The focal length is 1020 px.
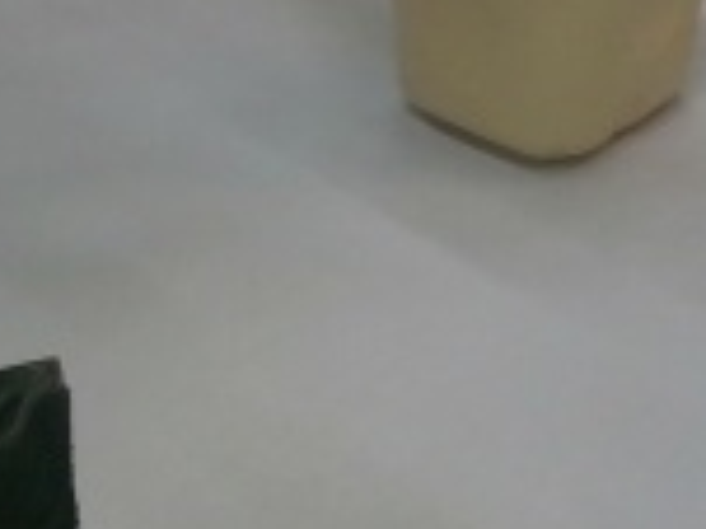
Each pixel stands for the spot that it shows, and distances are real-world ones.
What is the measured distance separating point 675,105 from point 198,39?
19.0 cm

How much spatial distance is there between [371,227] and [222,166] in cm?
6.4

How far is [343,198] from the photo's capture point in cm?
32.4

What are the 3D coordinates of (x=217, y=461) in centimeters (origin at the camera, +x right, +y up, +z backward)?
(-3.2, -4.7, -24.2)

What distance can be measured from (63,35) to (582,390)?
0.287 metres

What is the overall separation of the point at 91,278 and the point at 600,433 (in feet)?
0.507

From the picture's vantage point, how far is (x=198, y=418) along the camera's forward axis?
254 mm

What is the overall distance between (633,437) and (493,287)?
6.5cm

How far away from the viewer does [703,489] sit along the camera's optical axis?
22.2 centimetres

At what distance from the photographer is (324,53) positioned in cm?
40.4

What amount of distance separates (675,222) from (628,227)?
0.014m

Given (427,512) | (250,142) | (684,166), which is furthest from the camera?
(250,142)

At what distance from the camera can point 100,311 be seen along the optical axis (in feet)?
0.954

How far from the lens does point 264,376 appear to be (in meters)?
0.264

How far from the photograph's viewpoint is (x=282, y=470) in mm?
238

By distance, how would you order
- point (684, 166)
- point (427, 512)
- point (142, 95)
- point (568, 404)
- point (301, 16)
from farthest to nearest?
point (301, 16), point (142, 95), point (684, 166), point (568, 404), point (427, 512)

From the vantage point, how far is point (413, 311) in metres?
0.279

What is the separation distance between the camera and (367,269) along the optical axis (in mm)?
296

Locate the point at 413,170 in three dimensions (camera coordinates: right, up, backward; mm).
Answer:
(20, 30, -334)

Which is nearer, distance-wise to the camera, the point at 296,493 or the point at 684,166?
the point at 296,493

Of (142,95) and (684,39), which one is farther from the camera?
(142,95)

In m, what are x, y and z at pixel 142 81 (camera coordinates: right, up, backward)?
(-0.079, 0.068, -0.397)
